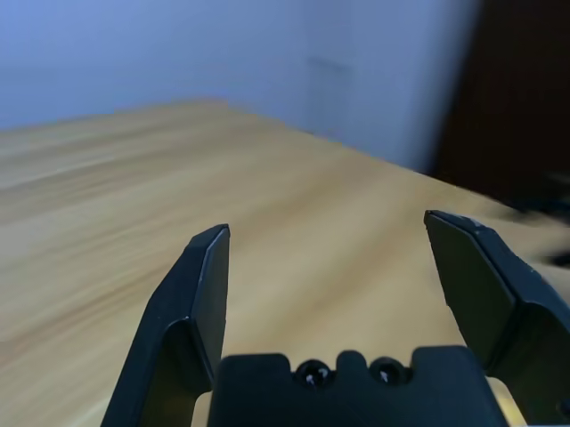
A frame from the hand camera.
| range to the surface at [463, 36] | 1000 mm |
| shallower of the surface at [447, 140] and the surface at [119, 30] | the surface at [119, 30] |
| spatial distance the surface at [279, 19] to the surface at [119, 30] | 471 mm |
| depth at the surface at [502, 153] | 1094 mm |
